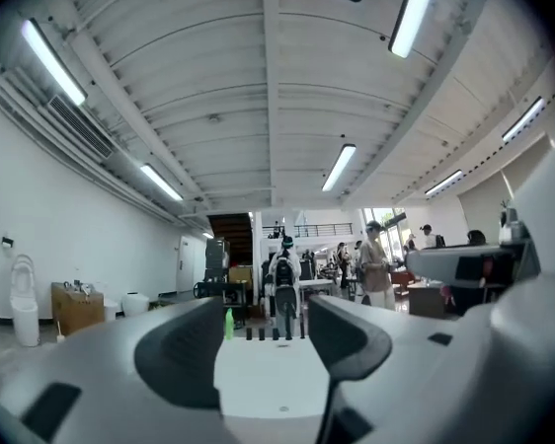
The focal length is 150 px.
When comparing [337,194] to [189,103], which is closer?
[189,103]

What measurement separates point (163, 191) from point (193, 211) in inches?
40.77

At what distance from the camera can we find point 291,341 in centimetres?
89.5

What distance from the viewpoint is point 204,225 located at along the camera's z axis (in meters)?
4.767

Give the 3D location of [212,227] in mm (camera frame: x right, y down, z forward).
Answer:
(-1961, 162, 4271)

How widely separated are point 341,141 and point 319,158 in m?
0.473

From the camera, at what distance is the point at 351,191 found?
3.328 m

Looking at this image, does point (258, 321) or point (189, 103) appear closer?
point (189, 103)

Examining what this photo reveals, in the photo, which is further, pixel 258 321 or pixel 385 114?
pixel 258 321

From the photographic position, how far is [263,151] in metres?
2.217

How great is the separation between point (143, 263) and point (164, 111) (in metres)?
3.362

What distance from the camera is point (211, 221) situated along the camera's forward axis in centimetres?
417.6

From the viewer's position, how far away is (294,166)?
8.597ft

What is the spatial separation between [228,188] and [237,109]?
6.123 feet

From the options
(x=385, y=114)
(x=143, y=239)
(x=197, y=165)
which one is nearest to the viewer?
(x=385, y=114)

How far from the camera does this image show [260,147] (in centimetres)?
213.8

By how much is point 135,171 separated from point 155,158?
0.622m

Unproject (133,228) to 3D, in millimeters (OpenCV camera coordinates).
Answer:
(-3247, 131, 2538)

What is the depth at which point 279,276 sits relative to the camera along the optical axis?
2.209 m

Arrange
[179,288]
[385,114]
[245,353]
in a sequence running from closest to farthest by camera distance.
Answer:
[245,353] → [385,114] → [179,288]

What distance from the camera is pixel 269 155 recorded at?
2319mm

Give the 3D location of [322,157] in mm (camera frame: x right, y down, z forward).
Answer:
(780, -1116, 2417)

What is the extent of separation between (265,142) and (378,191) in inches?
132.34
